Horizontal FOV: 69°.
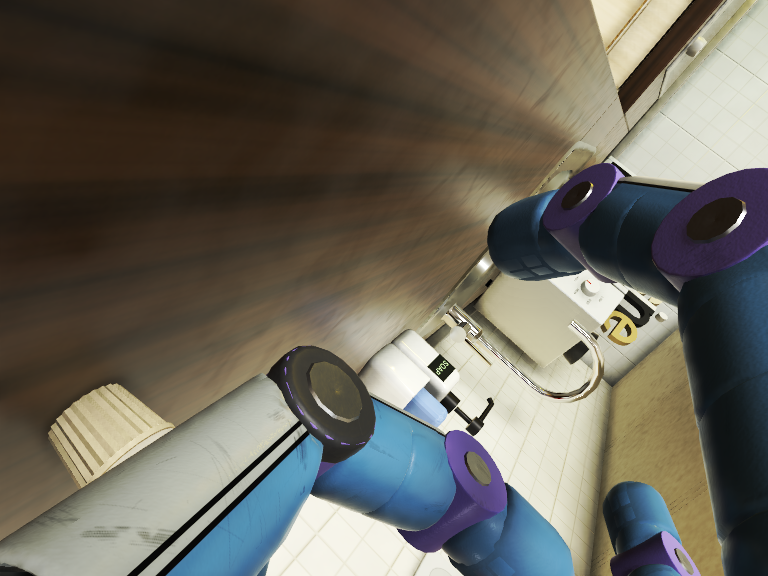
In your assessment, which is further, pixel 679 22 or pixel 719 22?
pixel 719 22

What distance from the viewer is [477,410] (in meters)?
1.171

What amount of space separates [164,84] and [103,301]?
0.072 meters

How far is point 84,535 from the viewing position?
0.057 metres

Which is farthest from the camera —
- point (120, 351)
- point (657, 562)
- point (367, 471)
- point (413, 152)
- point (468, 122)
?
point (468, 122)

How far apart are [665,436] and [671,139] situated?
88.5cm

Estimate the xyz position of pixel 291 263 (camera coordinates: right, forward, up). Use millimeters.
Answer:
(-43, 259, 11)

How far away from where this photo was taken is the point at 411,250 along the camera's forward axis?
0.447 meters

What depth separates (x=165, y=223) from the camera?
159 millimetres

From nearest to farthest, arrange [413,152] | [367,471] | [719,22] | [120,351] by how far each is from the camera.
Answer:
[367,471] < [120,351] < [413,152] < [719,22]

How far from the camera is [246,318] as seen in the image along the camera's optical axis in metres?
0.265

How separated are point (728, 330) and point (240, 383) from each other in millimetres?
301

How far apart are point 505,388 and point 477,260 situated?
55.4cm

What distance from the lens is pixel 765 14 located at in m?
1.448

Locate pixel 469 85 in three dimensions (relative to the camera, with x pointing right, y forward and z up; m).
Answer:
(0.042, 0.275, 0.100)

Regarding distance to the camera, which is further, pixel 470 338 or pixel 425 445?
pixel 470 338

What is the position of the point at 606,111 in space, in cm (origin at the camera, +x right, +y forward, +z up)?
(32.5, 81.6, 25.8)

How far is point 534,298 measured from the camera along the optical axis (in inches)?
52.34

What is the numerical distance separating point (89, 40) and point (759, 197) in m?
0.114

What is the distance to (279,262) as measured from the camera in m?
0.247

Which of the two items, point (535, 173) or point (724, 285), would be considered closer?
point (724, 285)

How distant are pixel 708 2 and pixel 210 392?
1.125m

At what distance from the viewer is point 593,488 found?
3.968 ft
